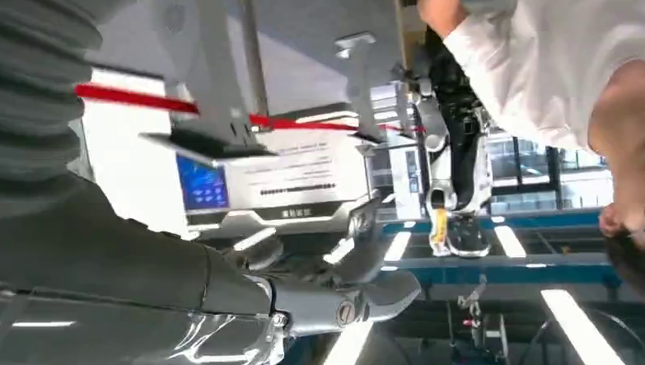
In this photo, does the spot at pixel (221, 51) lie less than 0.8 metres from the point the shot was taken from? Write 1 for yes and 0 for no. 0
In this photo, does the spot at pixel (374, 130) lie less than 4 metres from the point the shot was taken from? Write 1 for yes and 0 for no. 1
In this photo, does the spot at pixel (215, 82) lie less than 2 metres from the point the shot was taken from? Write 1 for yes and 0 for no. 1
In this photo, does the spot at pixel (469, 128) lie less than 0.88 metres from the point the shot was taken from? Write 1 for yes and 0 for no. 0
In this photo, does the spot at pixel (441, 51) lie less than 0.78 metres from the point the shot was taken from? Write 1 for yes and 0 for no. 0
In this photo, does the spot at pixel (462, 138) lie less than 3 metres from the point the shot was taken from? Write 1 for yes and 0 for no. 1
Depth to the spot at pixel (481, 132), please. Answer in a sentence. It's about 1.70 metres away.
